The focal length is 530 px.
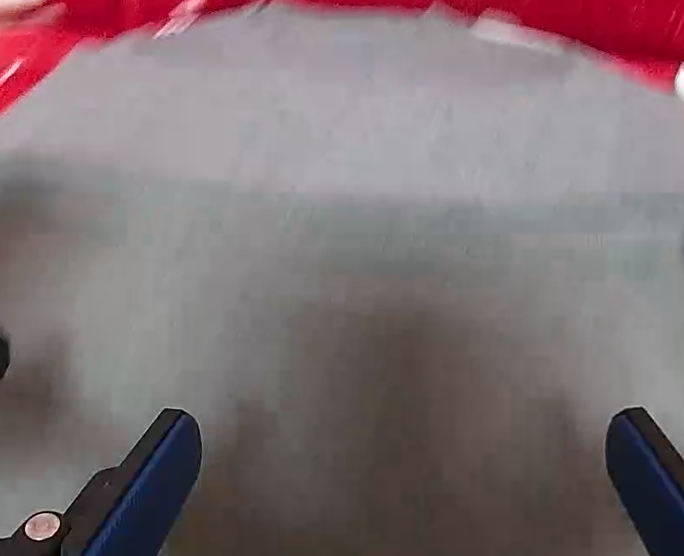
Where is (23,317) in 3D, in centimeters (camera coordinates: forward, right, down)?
(21.0, -14.7, 1.9)

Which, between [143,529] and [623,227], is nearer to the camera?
[143,529]

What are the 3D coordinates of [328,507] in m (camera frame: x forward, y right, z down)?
(0.146, -0.005, 0.068)

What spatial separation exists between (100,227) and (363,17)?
247 millimetres

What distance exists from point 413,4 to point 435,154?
17.9 centimetres

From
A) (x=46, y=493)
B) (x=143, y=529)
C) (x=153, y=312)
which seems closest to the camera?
(x=143, y=529)

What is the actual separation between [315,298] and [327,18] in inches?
10.30

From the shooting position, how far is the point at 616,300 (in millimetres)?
172

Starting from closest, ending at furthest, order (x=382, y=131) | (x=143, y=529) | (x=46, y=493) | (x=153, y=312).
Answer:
1. (x=143, y=529)
2. (x=46, y=493)
3. (x=153, y=312)
4. (x=382, y=131)

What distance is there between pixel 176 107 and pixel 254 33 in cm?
10.3

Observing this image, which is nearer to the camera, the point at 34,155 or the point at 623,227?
the point at 623,227

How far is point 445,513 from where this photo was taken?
0.14 meters

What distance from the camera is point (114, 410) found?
175 millimetres

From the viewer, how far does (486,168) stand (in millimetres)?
231

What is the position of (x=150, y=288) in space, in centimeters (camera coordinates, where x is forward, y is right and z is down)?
(21.2, -8.1, 0.5)

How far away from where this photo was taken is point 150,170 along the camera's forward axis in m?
0.24

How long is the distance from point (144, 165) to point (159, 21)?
10.26 inches

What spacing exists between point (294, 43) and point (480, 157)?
18.0 cm

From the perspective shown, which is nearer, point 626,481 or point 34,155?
point 626,481

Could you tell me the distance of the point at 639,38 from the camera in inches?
12.08

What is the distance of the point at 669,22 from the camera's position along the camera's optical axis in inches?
11.27

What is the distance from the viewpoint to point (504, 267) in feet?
0.62

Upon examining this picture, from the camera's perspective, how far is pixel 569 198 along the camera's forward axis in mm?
208
